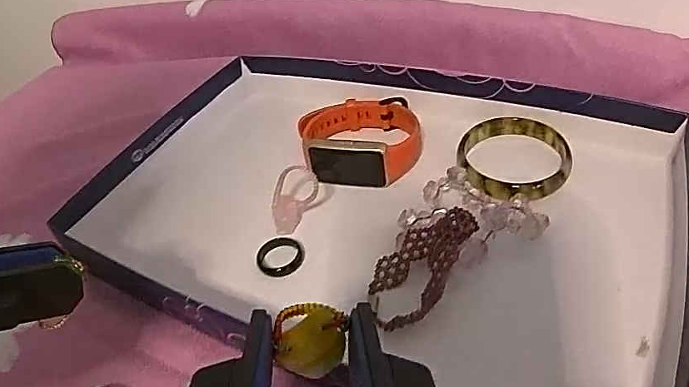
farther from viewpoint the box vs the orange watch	the orange watch
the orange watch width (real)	0.061 metres
